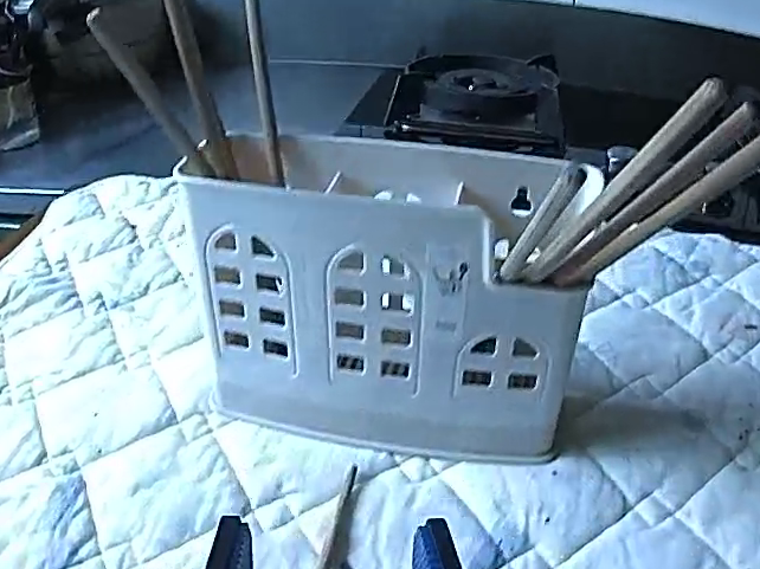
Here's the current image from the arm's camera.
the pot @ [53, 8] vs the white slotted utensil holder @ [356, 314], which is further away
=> The pot
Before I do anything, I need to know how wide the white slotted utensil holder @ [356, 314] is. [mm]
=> 185 millimeters
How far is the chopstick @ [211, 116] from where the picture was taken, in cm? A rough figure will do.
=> 32 centimeters
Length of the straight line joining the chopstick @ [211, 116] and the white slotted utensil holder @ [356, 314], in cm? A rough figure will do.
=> 11 centimeters
